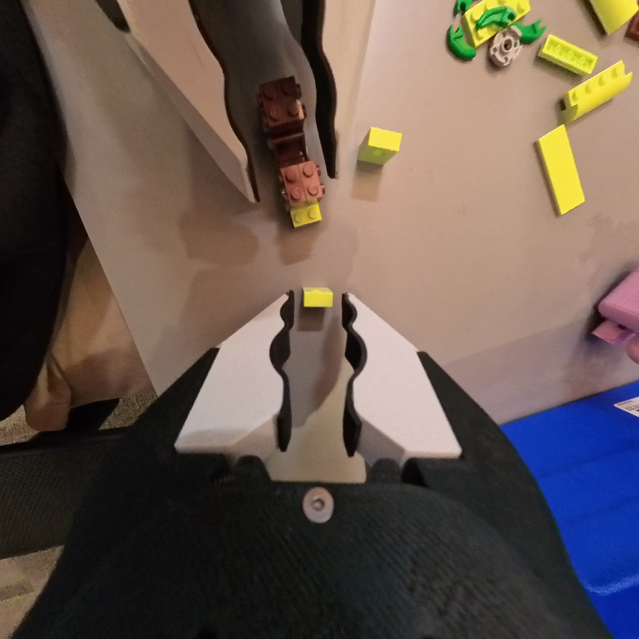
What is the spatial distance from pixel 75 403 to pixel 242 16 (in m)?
0.320

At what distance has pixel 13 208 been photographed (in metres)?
0.129

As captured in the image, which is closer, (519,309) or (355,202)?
(355,202)

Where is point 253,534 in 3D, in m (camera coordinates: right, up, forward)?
(-0.011, -0.037, 0.046)

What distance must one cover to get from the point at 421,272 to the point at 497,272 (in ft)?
0.171

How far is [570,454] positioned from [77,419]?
0.440m

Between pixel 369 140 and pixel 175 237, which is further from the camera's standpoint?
pixel 175 237

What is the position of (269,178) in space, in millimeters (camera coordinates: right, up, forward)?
(-28, 79, 150)

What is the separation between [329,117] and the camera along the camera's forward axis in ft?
0.346

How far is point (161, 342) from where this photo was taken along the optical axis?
16.7cm

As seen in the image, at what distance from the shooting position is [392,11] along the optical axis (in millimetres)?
137

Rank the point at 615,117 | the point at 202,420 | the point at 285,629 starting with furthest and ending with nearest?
the point at 615,117 > the point at 202,420 > the point at 285,629

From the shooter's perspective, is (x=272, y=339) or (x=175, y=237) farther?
(x=175, y=237)

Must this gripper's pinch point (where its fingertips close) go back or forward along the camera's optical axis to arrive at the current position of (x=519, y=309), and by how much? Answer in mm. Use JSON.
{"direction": "forward", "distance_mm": 33}

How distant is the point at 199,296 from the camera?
162 mm

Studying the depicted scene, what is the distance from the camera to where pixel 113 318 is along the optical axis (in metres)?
0.200

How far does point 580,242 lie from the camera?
177 mm

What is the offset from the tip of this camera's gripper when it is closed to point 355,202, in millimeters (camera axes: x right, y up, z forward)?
(21, 55, 5)

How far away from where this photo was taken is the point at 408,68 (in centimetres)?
14.4

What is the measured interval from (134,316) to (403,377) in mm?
159

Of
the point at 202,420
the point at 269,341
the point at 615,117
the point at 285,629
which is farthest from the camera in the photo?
the point at 615,117

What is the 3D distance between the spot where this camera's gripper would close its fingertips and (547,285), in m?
0.159

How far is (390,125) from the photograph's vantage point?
149 mm

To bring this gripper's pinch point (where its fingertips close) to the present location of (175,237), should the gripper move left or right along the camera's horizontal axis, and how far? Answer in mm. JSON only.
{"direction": "left", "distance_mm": 82}

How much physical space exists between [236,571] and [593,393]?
0.929 ft

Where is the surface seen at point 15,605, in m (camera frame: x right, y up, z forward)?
(-1.142, -1.073, 1.007)

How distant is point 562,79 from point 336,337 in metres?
0.196
